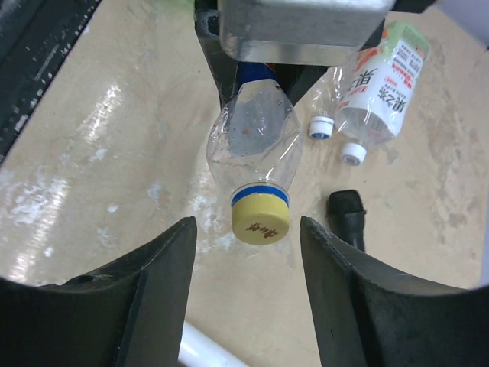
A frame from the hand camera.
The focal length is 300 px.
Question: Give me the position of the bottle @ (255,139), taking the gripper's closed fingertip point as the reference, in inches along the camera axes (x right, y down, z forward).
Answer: (0.2, -1.8, 0.9)

